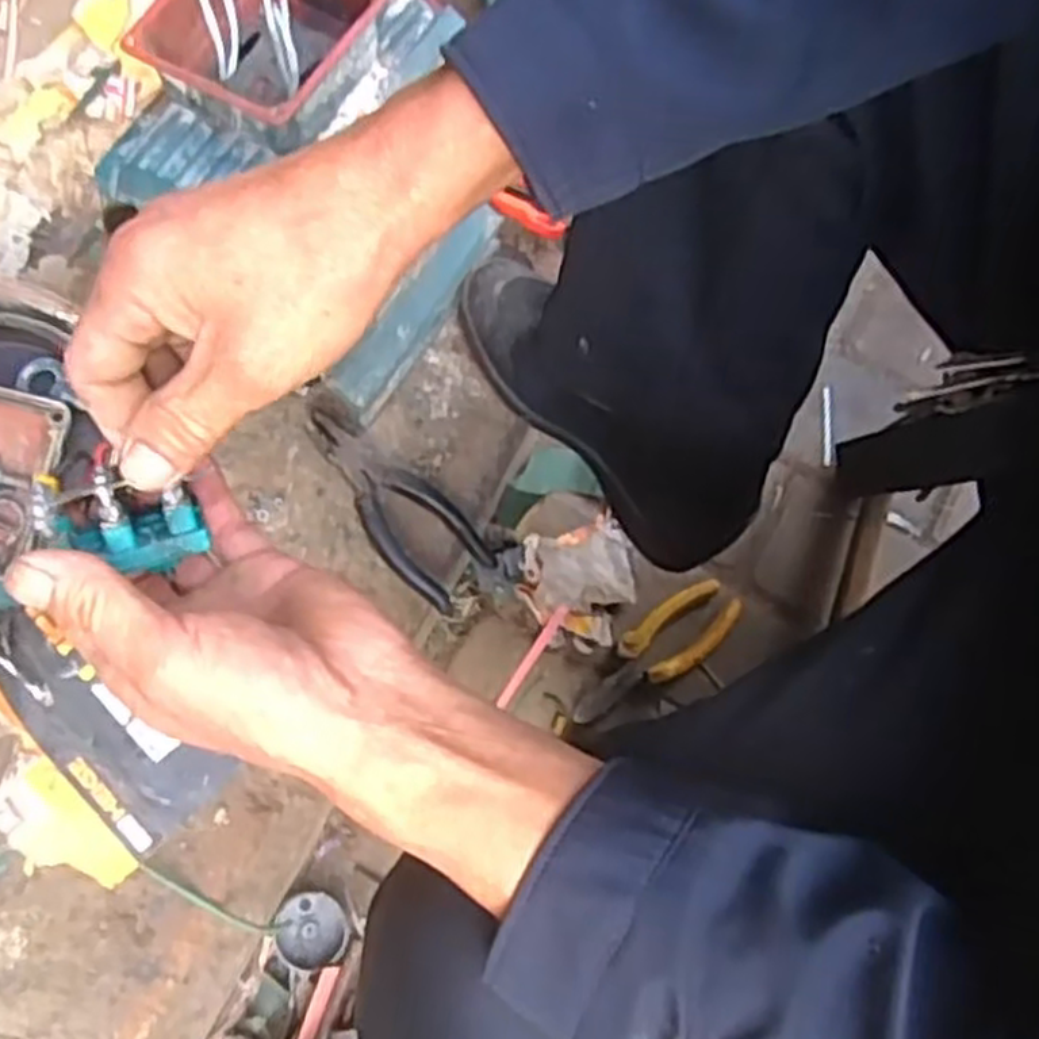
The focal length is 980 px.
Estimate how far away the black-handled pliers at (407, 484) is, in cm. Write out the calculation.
Opposite edges: (310, 405), (493, 573)
Real size across the view: about 16.9 cm
Apparent size = sqrt((493 - 310)^2 + (573 - 405)^2) = 248 px
Depth = focal length * real size / apparent size = 980 * 16.9 / 248 = 66.8 cm
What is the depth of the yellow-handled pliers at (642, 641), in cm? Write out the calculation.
Opposite edges: (554, 728), (720, 582)
Real size across the view: about 18.1 cm
Apparent size = sqrt((720 - 554)^2 + (728 - 582)^2) = 221 px
Depth = focal length * real size / apparent size = 980 * 18.1 / 221 = 80.3 cm
